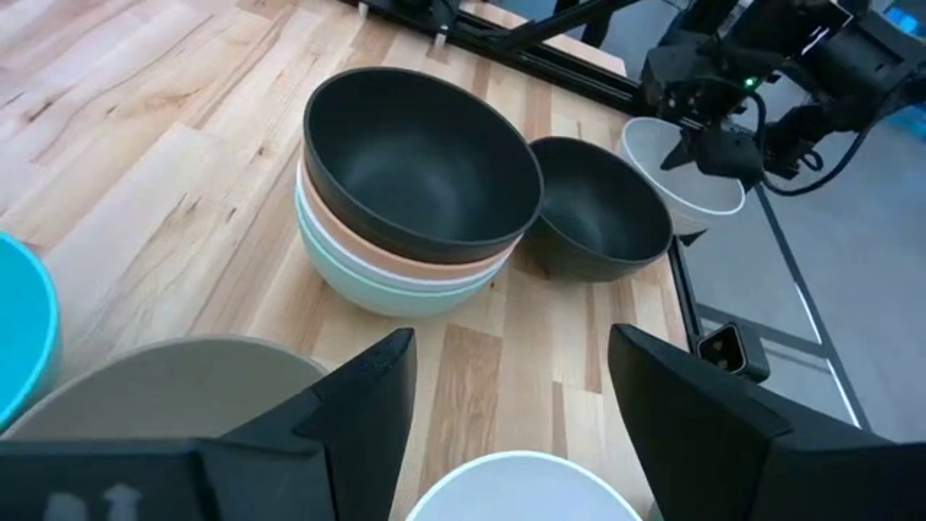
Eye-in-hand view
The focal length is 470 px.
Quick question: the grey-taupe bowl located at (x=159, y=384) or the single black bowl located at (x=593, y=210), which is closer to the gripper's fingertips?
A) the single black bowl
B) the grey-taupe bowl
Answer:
B) the grey-taupe bowl
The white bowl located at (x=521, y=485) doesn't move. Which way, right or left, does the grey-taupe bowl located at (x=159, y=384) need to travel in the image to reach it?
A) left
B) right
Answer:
B) right
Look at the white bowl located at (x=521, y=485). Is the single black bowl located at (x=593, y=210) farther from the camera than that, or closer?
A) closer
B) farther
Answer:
B) farther
